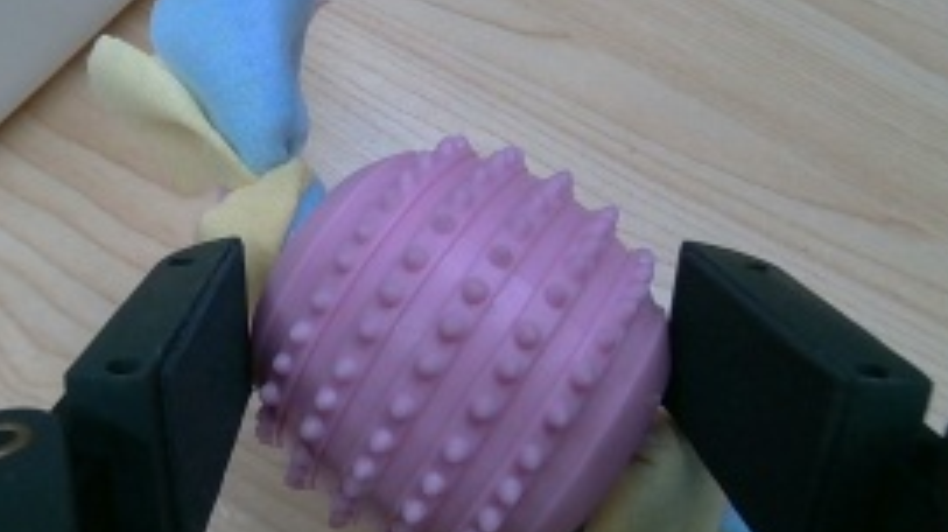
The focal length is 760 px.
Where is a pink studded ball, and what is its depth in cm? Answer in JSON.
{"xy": [463, 323], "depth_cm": 8.6}
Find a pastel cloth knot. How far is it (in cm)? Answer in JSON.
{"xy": [232, 15], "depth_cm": 12.1}
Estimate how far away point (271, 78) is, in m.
0.119
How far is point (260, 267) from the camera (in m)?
0.106
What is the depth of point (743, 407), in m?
0.082
